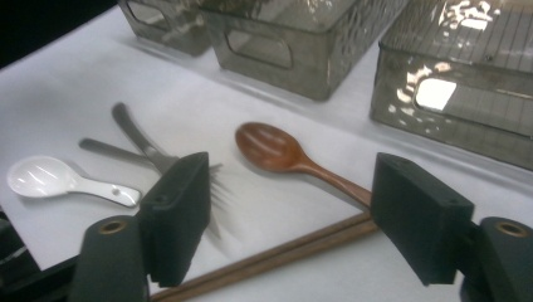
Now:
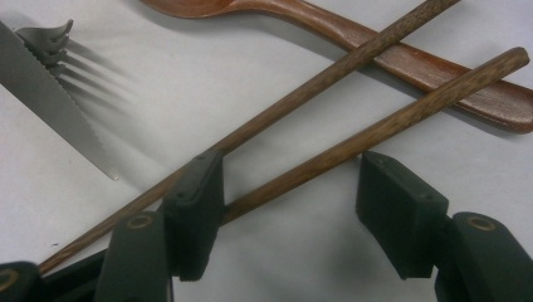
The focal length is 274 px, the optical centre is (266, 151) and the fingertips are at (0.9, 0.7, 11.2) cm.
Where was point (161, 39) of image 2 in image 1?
[252, 178]
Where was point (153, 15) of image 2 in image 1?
[252, 167]
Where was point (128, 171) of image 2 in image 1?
[224, 247]
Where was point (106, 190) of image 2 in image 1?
[208, 259]
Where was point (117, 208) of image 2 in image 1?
[214, 268]
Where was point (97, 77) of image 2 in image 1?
[215, 192]
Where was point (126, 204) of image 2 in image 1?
[220, 267]
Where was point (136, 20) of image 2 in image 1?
[242, 168]
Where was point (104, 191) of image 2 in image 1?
[207, 260]
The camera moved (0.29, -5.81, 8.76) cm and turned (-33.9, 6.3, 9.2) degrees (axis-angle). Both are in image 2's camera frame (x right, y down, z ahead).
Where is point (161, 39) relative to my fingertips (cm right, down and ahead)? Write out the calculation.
In image 1: (252, 178)
Lens distortion: small
Without the rotation = (252, 178) rotated by (33.9, -6.3, -9.2) degrees = (207, 9)
Shift in x = 207 − 161 = 46 px
Pixels from centre = 207 − 266 = -59 px
Depth = (focal length × move right − pixels from centre × move ahead) / shift = (274 × 0.29 − (-59) × 8.76) / 46 = (79.46 − (-516.84)) / 46 = 596.3 / 46 = 13.0 cm
Right of the camera = (x − centre x) × depth / focal length = (161 − 266) × 13.0 / 274 = -5.0 cm
Down from the camera = (y − centre y) × depth / focal length = (39 − 151) × 13.0 / 274 = -5.3 cm
Offset = (right, down, depth) − fingertips = (-5.0, -5.3, 13.0) − (0.9, 0.7, 11.2) = (-5.9, -6.0, 1.8) cm
Between the fingers? no
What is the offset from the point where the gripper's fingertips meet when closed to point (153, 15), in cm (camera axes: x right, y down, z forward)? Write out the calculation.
In image 1: (252, 167)
Lens distortion: small
Without the rotation = (252, 167) rotated by (33.9, -6.3, -9.2) degrees = (204, -6)
Shift in x = 204 − 153 = 51 px
Pixels from centre = 204 − 266 = -62 px
Depth = (focal length × move right − pixels from centre × move ahead) / shift = (274 × 0.29 − (-62) × 8.76) / 51 = (79.46 − (-543.12)) / 51 = 622.58 / 51 = 12.2 cm
Right of the camera = (x − centre x) × depth / focal length = (153 − 266) × 12.2 / 274 = -5.0 cm
Down from the camera = (y − centre y) × depth / focal length = (15 − 151) × 12.2 / 274 = -6.1 cm
Offset = (right, down, depth) − fingertips = (-5.0, -6.1, 12.2) − (0.9, 0.7, 11.2) = (-5.9, -6.8, 1.0) cm
Between the fingers? no
